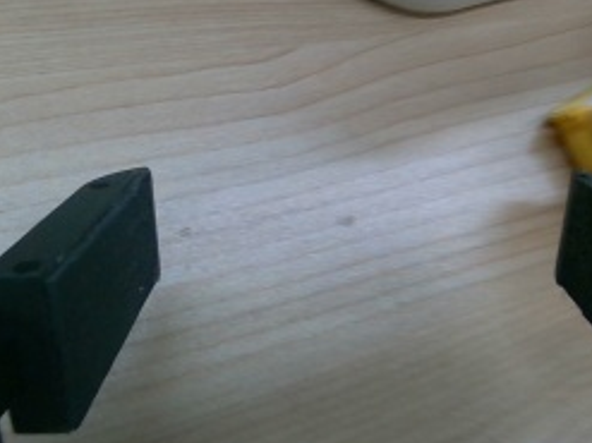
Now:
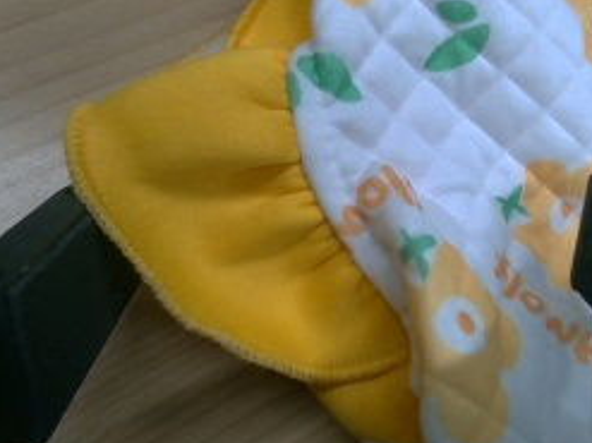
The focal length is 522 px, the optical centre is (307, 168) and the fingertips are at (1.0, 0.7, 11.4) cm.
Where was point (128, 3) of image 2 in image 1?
[525, 55]
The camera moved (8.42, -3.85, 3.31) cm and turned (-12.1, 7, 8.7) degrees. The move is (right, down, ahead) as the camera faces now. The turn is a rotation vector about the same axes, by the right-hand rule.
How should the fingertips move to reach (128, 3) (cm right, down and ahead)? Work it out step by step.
Same point in image 1: (525, 55)
Lens distortion: small
Corrected for the turn = (525, 55) rotated by (12.1, -7, -8.7) degrees = (439, -89)
Disparity in x = 439 - 128 = 311 px
Pixels from centre = 439 - 307 = 132 px
Depth = (focal length * move right - pixels from centre * move ahead) / disparity = (522 * 8.42 - 132 * 3.31) / 311 = (4395.24 - 436.92) / 311 = 3958.32 / 311 = 12.7 cm
Right of the camera = (x - centre x) * depth / focal length = (128 - 307) * 12.7 / 522 = -4.4 cm
Down from the camera = (y - centre y) * depth / focal length = (3 - 168) * 12.7 / 522 = -4.0 cm
From the fingertips = (right, down, depth) - fingertips = (-4.4, -4.0, 12.7) - (1.0, 0.7, 11.4) = (-5.4, -4.7, 1.3) cm
Between the fingers? no
